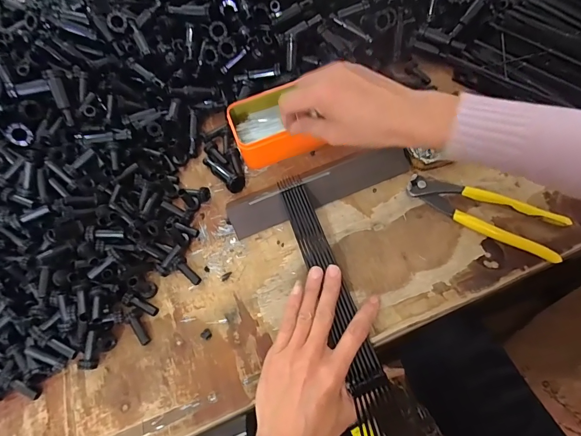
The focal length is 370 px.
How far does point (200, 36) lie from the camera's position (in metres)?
0.513

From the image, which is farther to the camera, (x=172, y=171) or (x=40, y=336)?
(x=172, y=171)

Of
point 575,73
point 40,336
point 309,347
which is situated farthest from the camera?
point 575,73

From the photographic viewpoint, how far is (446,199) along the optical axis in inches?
16.66

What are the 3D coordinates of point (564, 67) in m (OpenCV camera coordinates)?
(0.329, -0.179, 0.435)

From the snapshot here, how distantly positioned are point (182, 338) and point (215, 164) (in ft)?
0.690

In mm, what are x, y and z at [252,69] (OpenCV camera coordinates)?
(-51, -200, 506)

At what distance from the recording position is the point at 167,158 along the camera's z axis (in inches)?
19.27

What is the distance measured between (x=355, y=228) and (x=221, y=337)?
18.6 cm

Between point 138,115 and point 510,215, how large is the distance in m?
0.472

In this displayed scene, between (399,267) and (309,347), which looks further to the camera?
(399,267)

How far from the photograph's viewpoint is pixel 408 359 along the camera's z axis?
0.486m

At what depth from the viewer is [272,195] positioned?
427 mm

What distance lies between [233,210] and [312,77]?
16.8 cm

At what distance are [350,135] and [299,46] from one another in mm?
234

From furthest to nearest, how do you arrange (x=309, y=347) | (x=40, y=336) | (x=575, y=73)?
(x=575, y=73), (x=40, y=336), (x=309, y=347)

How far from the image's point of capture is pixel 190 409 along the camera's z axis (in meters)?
0.363

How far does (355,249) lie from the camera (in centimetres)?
41.5

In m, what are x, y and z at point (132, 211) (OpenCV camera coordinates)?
(-0.181, -0.007, 0.435)

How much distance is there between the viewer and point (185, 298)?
1.356ft

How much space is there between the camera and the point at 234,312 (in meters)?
0.400

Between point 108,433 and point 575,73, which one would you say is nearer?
point 108,433
